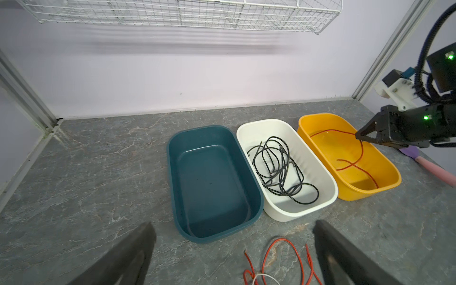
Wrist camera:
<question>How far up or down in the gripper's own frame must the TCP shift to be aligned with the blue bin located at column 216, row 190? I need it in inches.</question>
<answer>6.9 in down</answer>
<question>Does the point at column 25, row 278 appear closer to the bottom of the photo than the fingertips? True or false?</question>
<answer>true</answer>
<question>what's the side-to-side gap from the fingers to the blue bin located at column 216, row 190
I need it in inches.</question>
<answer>1.2 in left</answer>
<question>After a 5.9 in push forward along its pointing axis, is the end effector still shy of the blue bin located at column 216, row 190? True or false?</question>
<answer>true</answer>
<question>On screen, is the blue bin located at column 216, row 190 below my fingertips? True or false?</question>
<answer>false</answer>
